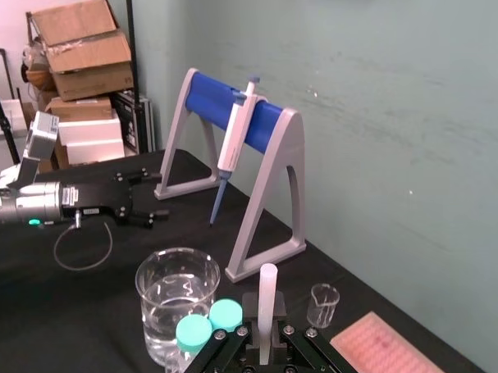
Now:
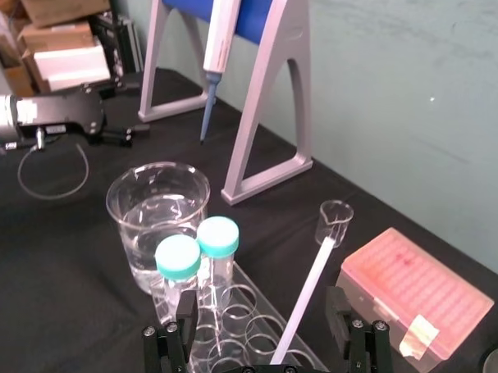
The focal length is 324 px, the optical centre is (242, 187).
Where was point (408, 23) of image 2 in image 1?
[388, 129]
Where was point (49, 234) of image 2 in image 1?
[72, 303]
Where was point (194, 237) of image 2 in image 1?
[205, 315]
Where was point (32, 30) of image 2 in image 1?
[59, 103]
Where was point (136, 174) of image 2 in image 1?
[159, 256]
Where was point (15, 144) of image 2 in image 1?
[53, 221]
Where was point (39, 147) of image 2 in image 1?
[77, 226]
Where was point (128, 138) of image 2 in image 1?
[150, 221]
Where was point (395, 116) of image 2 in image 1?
[380, 204]
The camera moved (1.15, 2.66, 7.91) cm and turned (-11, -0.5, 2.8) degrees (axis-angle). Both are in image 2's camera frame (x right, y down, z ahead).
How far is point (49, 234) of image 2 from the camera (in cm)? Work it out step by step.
In image 1: (72, 303)
Lens distortion: small
Without the rotation = (72, 303) rotated by (11, 0.5, -2.8) degrees = (88, 244)
Parallax in x = 88 - 49 = 39 px
Pixels from centre = 88 - 242 = -154 px
Depth = (focal length × move right - pixels from centre × move ahead) / parallax = (324 × 1.15 - (-154) × 7.91) / 39 = (372.6 - (-1218.14)) / 39 = 1590.74 / 39 = 40.8 cm
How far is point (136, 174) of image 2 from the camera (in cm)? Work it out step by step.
In image 1: (159, 256)
Lens distortion: small
Without the rotation = (159, 256) rotated by (11, 0.5, -2.8) degrees = (166, 197)
Parallax in x = 166 - 136 = 30 px
Pixels from centre = 166 - 242 = -76 px
Depth = (focal length × move right - pixels from centre × move ahead) / parallax = (324 × 1.15 - (-76) × 7.91) / 30 = (372.6 - (-601.16)) / 30 = 973.76 / 30 = 32.5 cm
